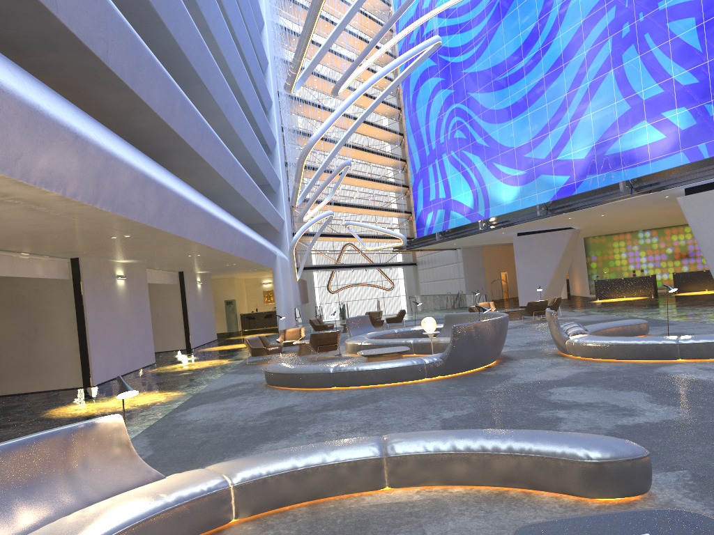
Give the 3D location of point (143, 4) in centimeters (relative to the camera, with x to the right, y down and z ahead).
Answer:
(-514, -684, 1486)

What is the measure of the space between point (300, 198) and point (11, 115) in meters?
23.3

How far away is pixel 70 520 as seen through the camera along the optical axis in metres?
4.30

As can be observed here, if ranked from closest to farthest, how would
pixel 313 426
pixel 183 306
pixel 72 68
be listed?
pixel 313 426 → pixel 72 68 → pixel 183 306

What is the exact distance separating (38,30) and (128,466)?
8.60 meters

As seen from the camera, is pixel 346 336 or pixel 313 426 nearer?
pixel 313 426

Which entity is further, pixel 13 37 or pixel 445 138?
pixel 445 138

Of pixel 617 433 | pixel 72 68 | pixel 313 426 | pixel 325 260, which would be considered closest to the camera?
pixel 617 433

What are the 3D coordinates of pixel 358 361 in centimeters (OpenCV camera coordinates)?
(5, 188, 1597)

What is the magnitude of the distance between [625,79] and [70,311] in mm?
20913

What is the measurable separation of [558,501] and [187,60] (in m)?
17.4

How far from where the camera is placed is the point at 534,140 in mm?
29048

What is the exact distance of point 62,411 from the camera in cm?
1248

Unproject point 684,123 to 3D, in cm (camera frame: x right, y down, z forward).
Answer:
(1117, -563, 2108)

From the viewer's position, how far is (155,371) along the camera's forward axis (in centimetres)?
1873

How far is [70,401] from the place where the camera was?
13.8 meters

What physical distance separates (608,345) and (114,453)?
943 centimetres

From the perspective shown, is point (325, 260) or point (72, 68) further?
point (325, 260)

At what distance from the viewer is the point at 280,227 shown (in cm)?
3883

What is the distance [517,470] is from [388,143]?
183 feet

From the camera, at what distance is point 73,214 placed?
9686 millimetres

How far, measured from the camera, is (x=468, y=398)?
9.46 metres

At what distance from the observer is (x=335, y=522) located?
491 cm
